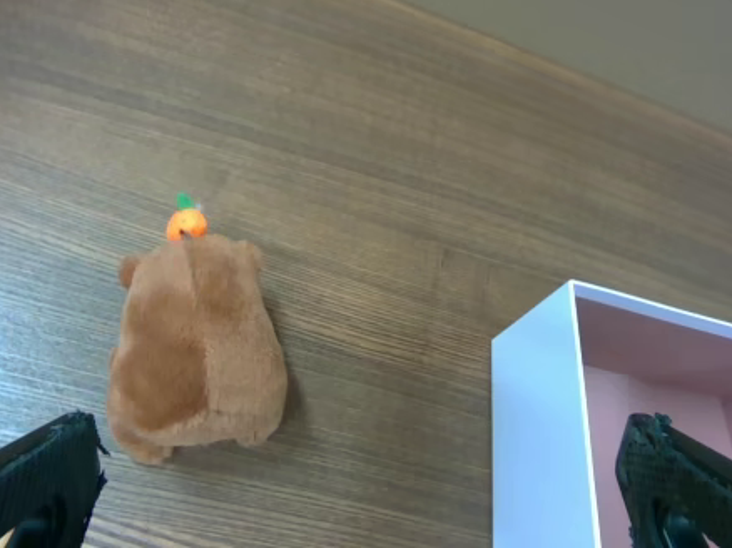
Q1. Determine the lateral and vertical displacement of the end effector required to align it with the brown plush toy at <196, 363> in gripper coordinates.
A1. Left: 67 mm and down: 67 mm.

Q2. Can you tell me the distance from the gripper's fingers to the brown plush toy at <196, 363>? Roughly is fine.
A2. 143 mm.

